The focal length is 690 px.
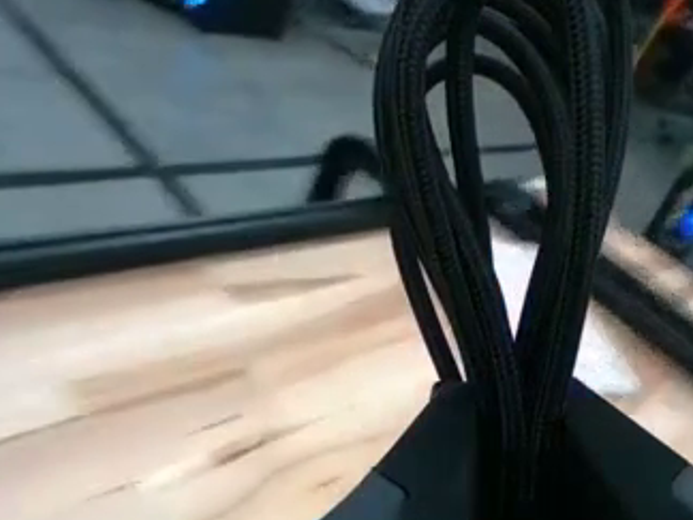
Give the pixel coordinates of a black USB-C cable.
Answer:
[495,180]

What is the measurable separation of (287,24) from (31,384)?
336.4 cm

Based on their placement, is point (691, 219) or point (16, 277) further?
point (691, 219)

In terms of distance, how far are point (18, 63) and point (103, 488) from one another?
2480 mm

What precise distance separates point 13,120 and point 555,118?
7.614 feet

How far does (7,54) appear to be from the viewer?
249.5cm

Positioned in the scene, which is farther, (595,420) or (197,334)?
(197,334)

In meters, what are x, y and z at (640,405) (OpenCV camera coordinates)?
(0.212, 0.105, 0.473)

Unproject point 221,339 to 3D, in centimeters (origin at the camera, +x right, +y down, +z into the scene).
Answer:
(-7.0, 4.5, 40.5)

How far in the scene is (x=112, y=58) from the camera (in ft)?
8.995

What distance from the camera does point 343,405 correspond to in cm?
38.9

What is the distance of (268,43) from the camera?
3.420 metres

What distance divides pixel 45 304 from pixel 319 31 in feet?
11.786

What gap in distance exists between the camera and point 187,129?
245.2 centimetres

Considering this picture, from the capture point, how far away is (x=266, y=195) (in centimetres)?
223.5

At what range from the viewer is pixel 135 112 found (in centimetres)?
244.2

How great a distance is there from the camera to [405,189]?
9.4 cm

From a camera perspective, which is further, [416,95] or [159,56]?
[159,56]
